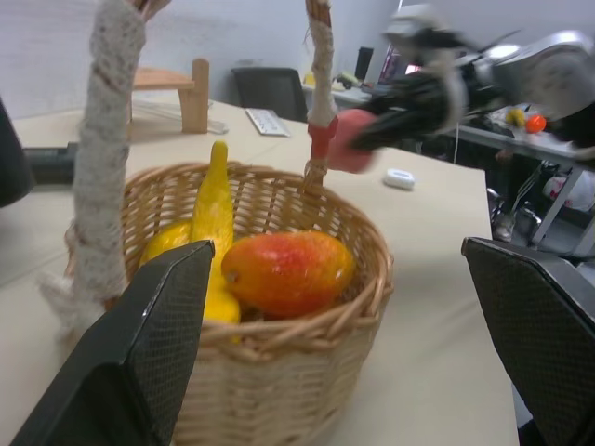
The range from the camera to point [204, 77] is 627 millimeters.
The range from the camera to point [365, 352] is 201 millimeters.
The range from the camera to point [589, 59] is 297 millimeters.
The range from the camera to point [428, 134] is 332 millimeters.
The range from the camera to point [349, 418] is 235 millimeters.
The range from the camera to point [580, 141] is 334 millimeters.
